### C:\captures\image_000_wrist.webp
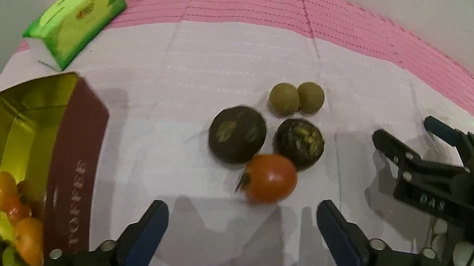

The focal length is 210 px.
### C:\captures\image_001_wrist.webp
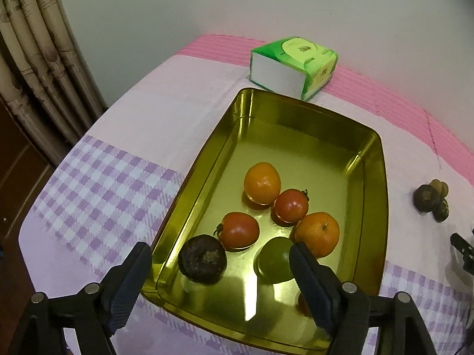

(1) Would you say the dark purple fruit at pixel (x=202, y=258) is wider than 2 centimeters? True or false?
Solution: true
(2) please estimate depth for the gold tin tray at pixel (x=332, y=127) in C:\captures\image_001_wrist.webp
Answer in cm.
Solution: The estimated depth of the gold tin tray at pixel (x=332, y=127) in C:\captures\image_001_wrist.webp from the camera is 22.3 centimeters.
